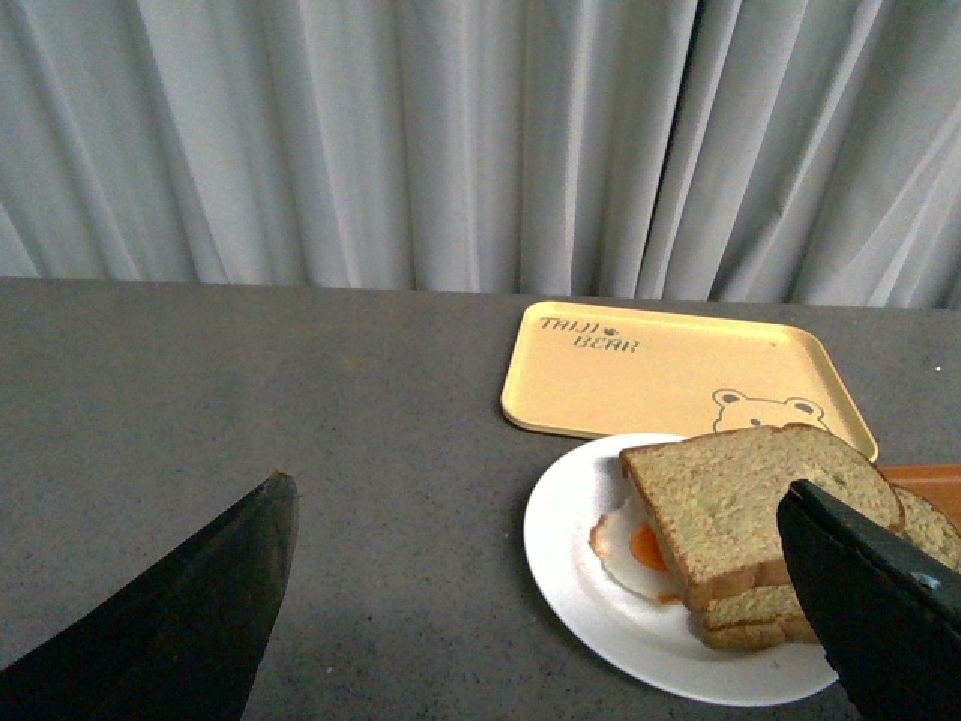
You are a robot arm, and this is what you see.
Q1. Quick sanity check: is the white plate located at column 578, row 577 closer than 710 millimeters to the end effector tips? (yes/no)
A1. Yes.

Q2. how far should the hand go to the side and up or down to be in front of the fried egg located at column 631, row 549
[mm] Answer in a sentence.
A2. In the plane at right angles to the fingers, the tool must move to align with the fried egg located at column 631, row 549 by 90 millimeters to the right and 226 millimeters down.

Q3. how much further does the gripper need to advance to be level with the fried egg located at column 631, row 549
[mm] Answer in a sentence.
A3. The approach depth from the fingertips to the fried egg located at column 631, row 549 is about 201 millimeters.

